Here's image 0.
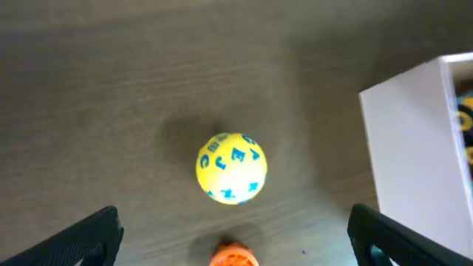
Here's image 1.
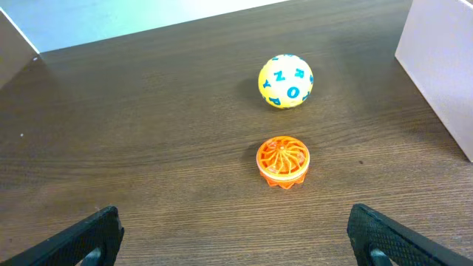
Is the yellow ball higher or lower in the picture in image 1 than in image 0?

higher

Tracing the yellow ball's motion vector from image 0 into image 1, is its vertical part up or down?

up

